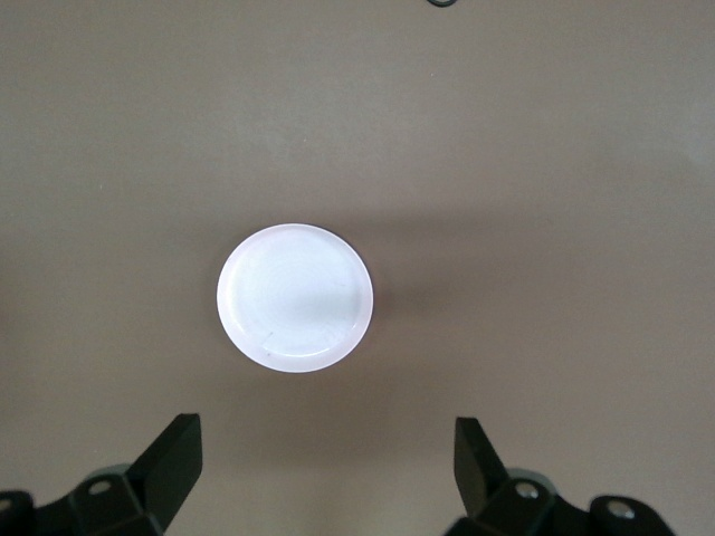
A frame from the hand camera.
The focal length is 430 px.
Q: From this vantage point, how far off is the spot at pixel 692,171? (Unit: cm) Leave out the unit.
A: 51.8
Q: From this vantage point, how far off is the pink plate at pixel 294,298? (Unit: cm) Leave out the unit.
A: 53.2
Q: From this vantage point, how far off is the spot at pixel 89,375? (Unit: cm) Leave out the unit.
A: 54.5
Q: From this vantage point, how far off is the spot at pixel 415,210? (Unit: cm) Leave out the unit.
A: 51.7
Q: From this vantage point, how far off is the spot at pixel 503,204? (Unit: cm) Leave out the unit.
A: 51.9
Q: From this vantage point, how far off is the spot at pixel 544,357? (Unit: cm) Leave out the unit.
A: 56.0
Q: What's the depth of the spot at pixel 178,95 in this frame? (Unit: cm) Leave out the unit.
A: 48.0
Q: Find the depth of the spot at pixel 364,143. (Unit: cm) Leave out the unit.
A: 49.9
